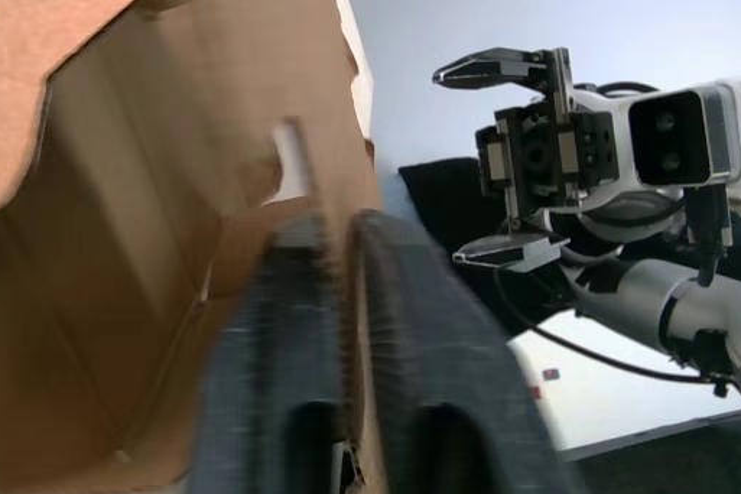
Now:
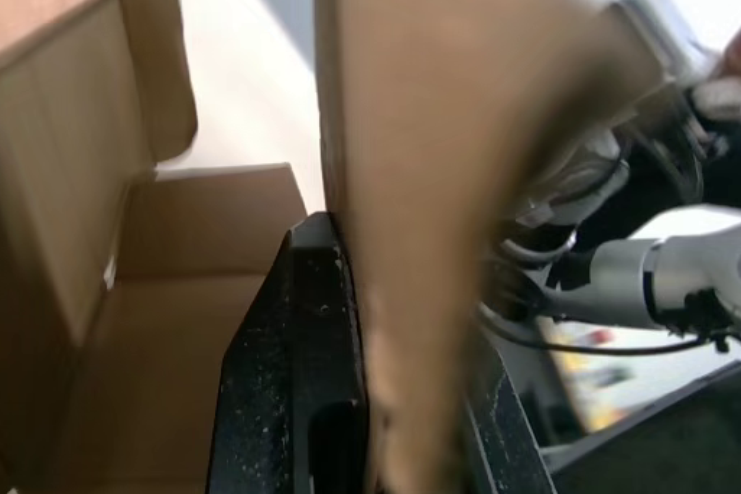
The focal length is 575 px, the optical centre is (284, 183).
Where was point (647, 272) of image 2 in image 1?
[673, 298]
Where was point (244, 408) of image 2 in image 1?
on the gripper
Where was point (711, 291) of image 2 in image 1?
[723, 334]
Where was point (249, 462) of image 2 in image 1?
on the gripper
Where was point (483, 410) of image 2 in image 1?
on the gripper
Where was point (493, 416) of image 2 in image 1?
on the gripper
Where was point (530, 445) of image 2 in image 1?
on the gripper
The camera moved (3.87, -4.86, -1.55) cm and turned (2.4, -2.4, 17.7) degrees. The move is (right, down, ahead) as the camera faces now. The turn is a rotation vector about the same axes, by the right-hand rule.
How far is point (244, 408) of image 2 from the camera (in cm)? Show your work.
Same point in image 1: it moves with the camera, so can't triangulate
Depth ≈ 5.9 cm
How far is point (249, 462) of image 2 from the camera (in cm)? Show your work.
Same point in image 1: it moves with the camera, so can't triangulate
Depth ≈ 5.5 cm
